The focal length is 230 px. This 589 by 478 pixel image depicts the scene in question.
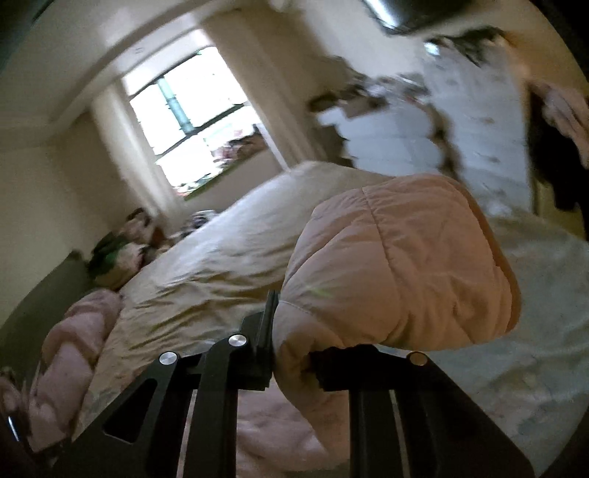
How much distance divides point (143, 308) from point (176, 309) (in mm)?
382

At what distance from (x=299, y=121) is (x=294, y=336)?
2.708m

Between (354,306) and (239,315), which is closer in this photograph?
(354,306)

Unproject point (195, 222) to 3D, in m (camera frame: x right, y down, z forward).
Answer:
(-1.068, -0.206, 2.288)

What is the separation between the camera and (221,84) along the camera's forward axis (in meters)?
2.598

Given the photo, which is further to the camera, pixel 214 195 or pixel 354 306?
pixel 214 195

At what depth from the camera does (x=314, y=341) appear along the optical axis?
7.0cm

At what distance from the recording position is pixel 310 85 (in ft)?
7.392

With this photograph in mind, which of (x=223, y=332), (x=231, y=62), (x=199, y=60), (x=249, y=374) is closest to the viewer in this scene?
(x=249, y=374)

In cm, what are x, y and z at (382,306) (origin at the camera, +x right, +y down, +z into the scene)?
(3.2, 2.3, 7.4)

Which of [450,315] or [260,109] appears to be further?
[260,109]

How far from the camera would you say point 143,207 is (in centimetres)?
221.2

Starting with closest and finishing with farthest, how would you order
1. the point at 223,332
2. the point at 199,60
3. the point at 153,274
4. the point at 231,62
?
the point at 223,332 → the point at 153,274 → the point at 231,62 → the point at 199,60

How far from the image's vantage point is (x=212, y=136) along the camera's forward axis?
112.79 inches

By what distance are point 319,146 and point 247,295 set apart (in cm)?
243.3

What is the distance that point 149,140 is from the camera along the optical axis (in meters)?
1.973

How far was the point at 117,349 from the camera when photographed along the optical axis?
2.147ft

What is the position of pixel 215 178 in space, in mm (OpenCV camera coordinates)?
(-942, -755, 2516)

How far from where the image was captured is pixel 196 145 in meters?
2.853

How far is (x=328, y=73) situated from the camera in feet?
6.745

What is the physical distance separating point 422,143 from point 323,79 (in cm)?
187.4

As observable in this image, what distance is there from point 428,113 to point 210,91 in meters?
2.991

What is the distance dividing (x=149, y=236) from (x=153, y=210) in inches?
16.15
